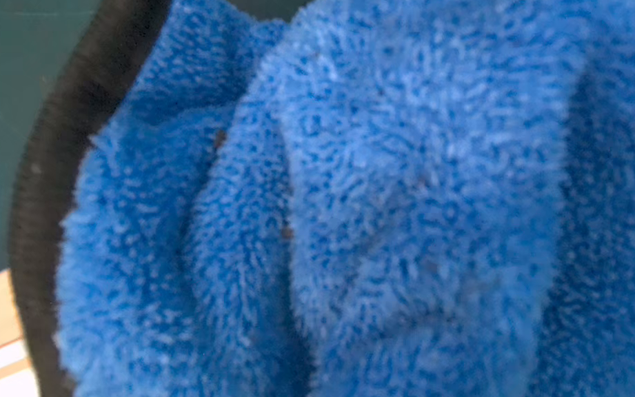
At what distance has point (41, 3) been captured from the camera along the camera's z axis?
14.0 cm

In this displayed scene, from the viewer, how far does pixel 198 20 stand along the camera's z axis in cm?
8.2

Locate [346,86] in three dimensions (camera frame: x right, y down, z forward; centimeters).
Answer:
(0.4, -1.5, 6.6)

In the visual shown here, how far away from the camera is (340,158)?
6.5 cm

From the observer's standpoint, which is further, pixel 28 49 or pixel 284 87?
pixel 28 49

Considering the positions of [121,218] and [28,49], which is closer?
[121,218]

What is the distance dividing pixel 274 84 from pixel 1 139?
0.383ft

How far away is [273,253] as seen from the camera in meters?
0.070

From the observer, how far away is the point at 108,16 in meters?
0.078

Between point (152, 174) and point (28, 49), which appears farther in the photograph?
point (28, 49)

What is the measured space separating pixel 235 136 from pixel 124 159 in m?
0.017

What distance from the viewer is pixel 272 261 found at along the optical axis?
0.070m

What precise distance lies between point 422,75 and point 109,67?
49mm

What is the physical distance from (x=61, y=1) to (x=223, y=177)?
100 mm

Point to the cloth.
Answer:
(409,240)

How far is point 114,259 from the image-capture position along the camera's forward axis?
0.069m

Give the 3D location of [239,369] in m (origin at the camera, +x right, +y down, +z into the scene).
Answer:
(-0.011, 0.023, 0.069)

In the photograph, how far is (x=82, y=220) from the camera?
0.070 m
